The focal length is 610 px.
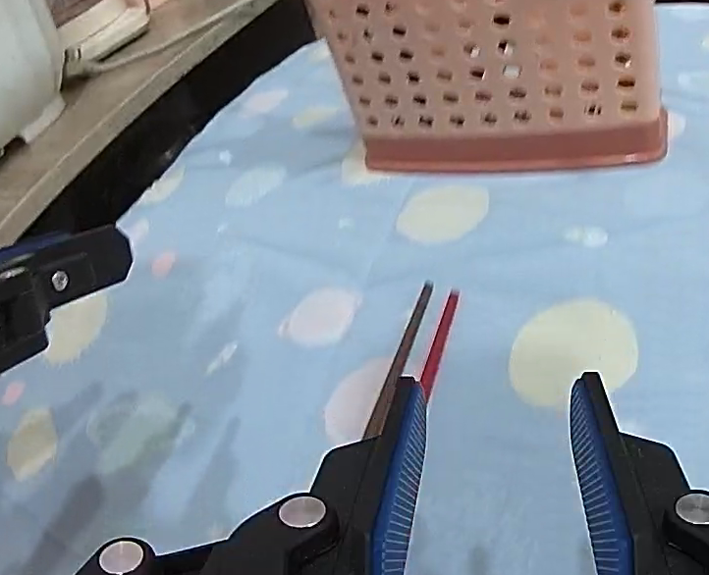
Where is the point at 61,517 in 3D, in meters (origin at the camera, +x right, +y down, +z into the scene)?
(-0.155, 0.116, 0.269)

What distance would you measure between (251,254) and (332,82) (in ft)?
0.706

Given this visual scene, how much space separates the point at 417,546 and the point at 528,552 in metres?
0.039

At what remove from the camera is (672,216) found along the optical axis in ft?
0.845

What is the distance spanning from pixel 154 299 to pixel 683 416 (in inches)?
11.76

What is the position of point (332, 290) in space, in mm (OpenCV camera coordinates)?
(-11, 2, 310)

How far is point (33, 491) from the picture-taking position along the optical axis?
0.946ft

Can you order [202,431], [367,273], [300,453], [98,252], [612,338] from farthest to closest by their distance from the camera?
[367,273]
[202,431]
[300,453]
[612,338]
[98,252]

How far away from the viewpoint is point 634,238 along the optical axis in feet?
0.844

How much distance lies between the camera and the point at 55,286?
0.161 metres

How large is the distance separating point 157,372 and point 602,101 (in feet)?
0.897

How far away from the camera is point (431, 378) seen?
0.811ft

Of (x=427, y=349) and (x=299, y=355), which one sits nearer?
(x=427, y=349)

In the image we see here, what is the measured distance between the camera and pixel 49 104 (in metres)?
0.515

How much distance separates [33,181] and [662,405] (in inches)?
17.53

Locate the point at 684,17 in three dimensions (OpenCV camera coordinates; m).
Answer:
(0.257, -0.219, 0.401)

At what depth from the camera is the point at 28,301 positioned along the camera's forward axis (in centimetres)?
13.0

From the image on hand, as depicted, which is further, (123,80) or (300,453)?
(123,80)

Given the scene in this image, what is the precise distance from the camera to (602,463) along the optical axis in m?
0.087

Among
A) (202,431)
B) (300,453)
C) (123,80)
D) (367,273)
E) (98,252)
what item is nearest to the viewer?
(98,252)

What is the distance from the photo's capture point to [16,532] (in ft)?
0.895

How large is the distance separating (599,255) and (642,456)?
7.50 inches

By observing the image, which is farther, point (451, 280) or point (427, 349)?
point (451, 280)
